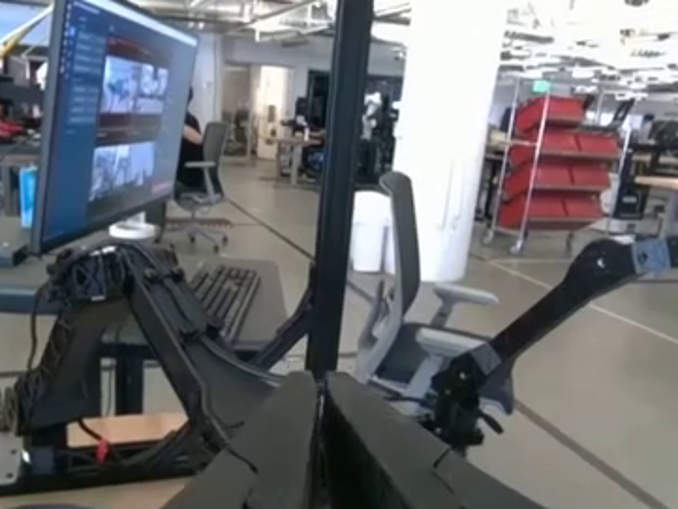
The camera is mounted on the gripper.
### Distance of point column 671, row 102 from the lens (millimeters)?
6084 mm

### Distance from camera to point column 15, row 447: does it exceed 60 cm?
Yes

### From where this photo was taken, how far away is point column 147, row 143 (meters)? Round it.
1.34 m

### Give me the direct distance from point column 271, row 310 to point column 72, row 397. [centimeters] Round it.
77 cm

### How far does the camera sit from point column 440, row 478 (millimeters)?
67 mm

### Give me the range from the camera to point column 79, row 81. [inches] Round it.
38 in

